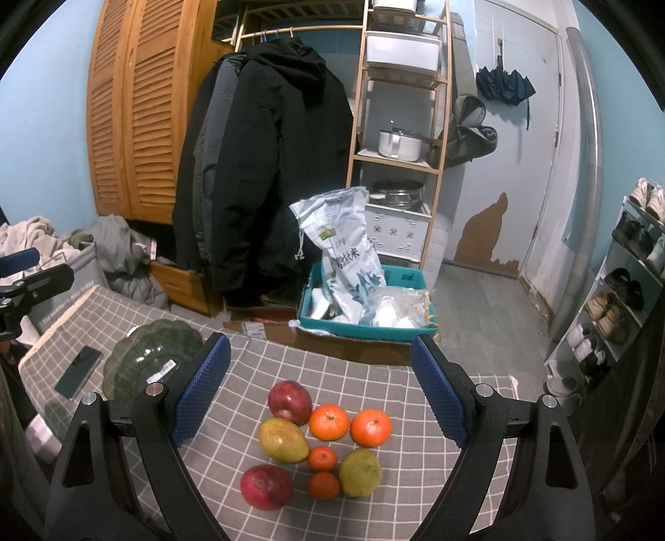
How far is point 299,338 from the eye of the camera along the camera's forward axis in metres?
0.655

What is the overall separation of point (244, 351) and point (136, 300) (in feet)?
2.473

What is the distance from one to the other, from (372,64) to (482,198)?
1.178 metres

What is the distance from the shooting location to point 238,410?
367 millimetres

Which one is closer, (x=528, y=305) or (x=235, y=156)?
(x=235, y=156)

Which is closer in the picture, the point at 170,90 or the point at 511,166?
the point at 170,90

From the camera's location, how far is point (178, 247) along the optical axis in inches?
30.10

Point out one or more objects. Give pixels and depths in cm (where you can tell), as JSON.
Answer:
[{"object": "black phone", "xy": [79, 371]}, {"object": "shoe rack", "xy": [624, 291]}, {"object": "teal box", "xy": [366, 316], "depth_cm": 65.4}]

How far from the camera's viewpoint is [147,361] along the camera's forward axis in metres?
0.429

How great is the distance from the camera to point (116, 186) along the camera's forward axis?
0.829m

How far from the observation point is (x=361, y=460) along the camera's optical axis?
0.277 m

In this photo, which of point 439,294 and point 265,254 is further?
point 439,294

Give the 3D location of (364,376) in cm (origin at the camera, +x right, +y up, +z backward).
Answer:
(7.9, -19.7, -43.9)

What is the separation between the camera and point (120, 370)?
379 mm

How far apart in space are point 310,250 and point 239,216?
23.0 centimetres

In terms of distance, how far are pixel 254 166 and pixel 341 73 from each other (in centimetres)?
66.3

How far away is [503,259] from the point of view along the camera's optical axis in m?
1.508

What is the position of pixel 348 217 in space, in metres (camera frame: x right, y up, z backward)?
(0.074, 0.141, -0.689)
